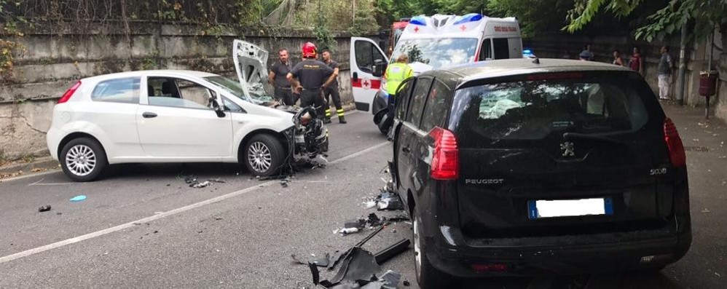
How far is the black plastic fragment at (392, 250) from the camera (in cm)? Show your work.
Opposite edges: (375, 260), (410, 241)
True span ≈ 34.5 cm
Apparent span = √((410 - 375)² + (260 - 241)²) = 40 px
Focal length ≈ 580 px
Depth = focal length · true span / apparent span = 580 · 34.5 / 40 = 500.2 cm
